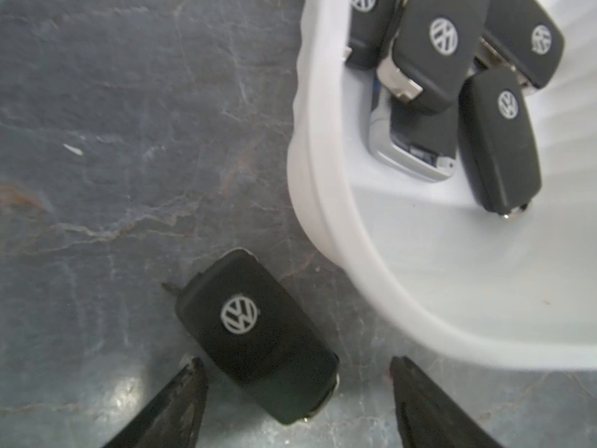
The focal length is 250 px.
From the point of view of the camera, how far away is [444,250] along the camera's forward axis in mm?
126

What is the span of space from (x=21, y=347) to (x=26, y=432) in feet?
0.09

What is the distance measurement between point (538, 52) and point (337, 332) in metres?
0.16

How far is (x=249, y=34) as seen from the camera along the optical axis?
4.12 inches

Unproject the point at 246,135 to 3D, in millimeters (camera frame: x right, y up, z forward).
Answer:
(-22, 34, 104)

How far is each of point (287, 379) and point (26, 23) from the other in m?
0.15

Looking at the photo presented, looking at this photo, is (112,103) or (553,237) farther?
(553,237)

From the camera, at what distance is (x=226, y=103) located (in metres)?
0.10

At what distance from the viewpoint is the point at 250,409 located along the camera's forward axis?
0.333 ft

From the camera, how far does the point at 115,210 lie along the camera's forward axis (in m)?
0.09

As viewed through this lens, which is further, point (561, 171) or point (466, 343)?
point (561, 171)

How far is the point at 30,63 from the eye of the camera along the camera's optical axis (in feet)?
0.28

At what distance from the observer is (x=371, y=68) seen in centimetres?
11.1

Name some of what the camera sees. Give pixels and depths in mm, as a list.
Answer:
- storage box (314,174): 43 mm
- silver-edged key (406,154): 105 mm
- car key (252,333): 87 mm
- tabletop (97,154): 89 mm

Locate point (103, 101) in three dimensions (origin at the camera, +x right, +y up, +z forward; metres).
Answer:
(-0.070, 0.041, 0.090)

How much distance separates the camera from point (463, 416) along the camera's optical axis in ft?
0.21

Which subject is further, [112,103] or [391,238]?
[391,238]

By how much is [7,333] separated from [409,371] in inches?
5.22
